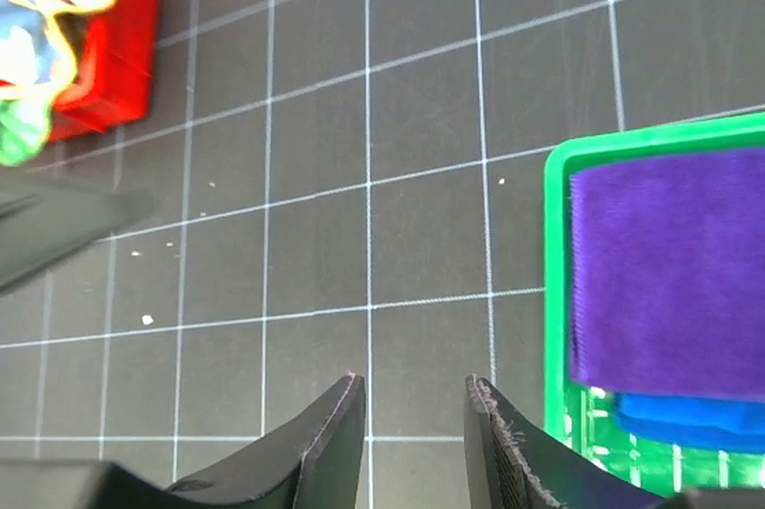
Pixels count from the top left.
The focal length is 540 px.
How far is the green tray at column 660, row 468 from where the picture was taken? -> 35.3 cm.
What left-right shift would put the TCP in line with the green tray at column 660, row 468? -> 15.9 cm to the right.
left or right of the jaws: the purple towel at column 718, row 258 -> Right.
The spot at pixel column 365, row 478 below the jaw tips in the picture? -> Yes.
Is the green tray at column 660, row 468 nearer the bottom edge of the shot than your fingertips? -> Yes.
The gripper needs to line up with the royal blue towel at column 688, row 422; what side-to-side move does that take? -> 16.4 cm to the right.
